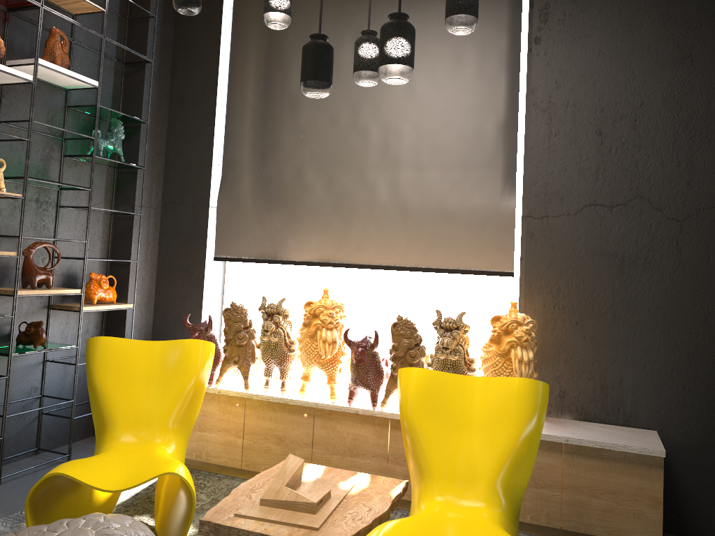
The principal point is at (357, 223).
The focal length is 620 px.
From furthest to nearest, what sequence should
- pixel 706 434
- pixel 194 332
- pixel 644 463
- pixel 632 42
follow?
pixel 194 332, pixel 632 42, pixel 706 434, pixel 644 463

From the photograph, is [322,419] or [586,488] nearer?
[586,488]

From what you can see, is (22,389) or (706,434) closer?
(706,434)

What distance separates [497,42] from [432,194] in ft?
3.49

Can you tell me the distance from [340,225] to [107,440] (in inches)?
77.4

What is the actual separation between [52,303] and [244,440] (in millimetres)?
1579

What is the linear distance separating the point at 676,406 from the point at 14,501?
11.6 ft

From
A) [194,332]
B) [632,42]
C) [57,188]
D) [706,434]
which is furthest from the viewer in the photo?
[57,188]

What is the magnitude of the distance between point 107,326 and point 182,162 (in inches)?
52.7

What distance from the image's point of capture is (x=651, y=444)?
2989 mm

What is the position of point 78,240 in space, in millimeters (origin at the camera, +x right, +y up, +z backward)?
(-1765, -109, -3908)

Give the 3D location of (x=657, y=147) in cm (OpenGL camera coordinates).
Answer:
(166, 42, -341)

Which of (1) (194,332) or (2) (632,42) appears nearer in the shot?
(2) (632,42)

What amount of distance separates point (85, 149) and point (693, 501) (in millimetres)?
4281

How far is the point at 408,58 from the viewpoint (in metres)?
2.08

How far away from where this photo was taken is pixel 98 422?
10.1 ft

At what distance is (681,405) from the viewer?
10.7ft

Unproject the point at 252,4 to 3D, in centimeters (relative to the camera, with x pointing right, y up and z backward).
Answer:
(-79, 165, -466)

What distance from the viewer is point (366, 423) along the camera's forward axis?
345cm

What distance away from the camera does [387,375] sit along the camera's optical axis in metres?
3.67

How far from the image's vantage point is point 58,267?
161 inches

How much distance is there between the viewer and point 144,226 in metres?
4.62

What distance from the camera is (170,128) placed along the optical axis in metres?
4.82
